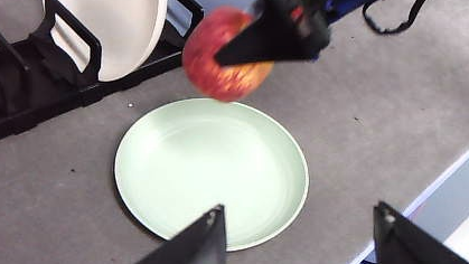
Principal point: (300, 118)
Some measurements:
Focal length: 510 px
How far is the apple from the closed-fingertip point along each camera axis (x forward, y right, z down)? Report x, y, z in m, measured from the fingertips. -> (0.304, -0.079, -0.072)
